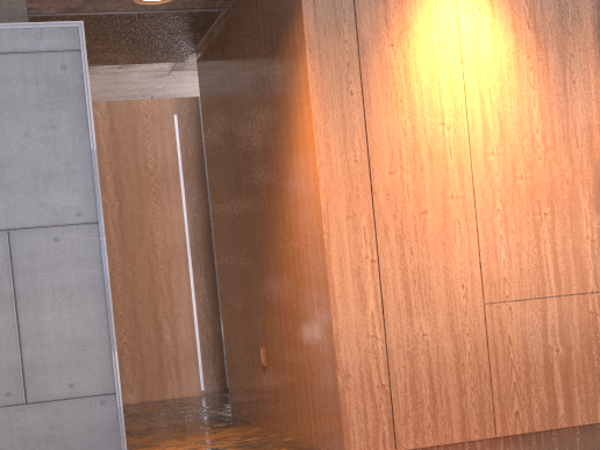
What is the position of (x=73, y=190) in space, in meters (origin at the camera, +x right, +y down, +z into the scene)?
(-0.91, -0.14, 4.14)

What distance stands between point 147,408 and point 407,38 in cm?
434

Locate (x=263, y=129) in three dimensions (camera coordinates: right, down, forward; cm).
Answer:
(-21, -52, 581)

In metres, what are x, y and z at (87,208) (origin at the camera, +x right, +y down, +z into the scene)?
(-0.86, -0.07, 4.15)

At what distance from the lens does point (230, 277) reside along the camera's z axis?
682cm

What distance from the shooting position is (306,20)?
5.02m

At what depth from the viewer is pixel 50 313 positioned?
4060mm

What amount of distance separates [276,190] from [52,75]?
5.83 feet

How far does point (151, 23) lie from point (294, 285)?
6.63ft

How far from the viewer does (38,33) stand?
13.6 ft

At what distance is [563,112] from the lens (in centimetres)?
538

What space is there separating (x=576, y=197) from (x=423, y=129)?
2.92 ft

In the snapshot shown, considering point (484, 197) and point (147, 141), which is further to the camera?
point (147, 141)

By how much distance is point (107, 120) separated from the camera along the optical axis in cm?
915

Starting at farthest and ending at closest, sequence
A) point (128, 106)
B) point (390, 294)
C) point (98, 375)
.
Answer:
point (128, 106) > point (390, 294) > point (98, 375)

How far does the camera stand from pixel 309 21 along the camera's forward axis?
5.03 meters

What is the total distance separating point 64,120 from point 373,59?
165cm

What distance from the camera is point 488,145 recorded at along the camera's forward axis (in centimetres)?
525

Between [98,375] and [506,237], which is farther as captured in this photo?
[506,237]

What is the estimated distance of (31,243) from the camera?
160 inches

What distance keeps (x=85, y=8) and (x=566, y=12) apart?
104 inches

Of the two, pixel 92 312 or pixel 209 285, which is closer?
pixel 92 312

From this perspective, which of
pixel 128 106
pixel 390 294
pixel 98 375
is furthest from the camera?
pixel 128 106
